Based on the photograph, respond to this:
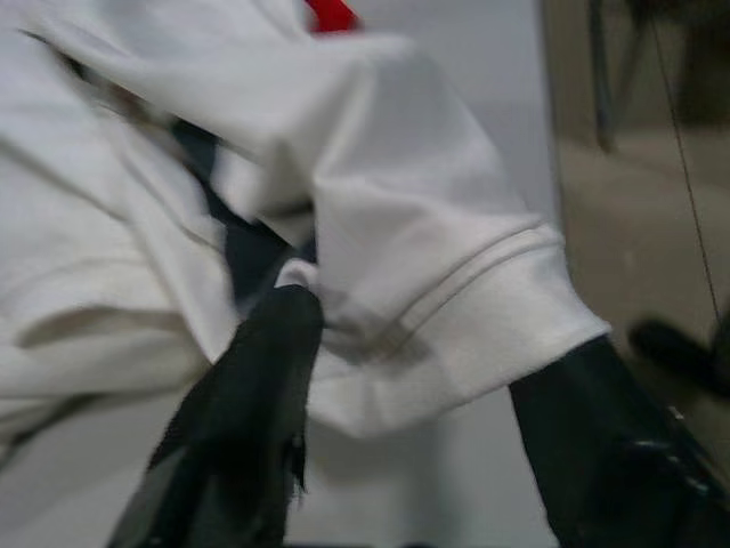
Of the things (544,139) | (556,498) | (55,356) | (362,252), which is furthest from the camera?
(544,139)

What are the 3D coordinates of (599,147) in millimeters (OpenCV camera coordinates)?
(476, -269, 955)

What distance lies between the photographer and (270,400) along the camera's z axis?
0.065m

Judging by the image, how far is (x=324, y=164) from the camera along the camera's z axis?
100 mm

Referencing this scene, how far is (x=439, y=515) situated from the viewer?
0.488ft

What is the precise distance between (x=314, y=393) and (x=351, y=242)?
37 millimetres

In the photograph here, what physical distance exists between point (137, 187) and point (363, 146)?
0.337 feet

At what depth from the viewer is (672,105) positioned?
0.952 metres

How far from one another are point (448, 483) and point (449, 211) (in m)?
0.103

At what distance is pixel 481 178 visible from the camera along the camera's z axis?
101mm

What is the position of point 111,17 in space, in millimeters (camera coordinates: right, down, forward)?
(-97, -97, 171)

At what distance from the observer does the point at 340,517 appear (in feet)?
0.515

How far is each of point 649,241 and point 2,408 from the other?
0.966 meters

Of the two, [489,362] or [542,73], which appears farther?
[542,73]

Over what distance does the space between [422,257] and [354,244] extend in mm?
18

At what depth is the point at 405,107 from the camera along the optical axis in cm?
10.5

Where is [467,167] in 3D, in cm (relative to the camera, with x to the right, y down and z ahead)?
(2.1, -2.4, 10.2)

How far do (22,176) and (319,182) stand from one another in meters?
0.143

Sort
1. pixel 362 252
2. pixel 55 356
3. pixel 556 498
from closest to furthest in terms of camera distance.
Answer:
pixel 556 498, pixel 362 252, pixel 55 356

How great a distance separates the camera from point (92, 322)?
0.150 m

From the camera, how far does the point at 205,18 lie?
7.43 inches

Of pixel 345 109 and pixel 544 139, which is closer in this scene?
pixel 345 109

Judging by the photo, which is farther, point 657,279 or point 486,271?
point 657,279
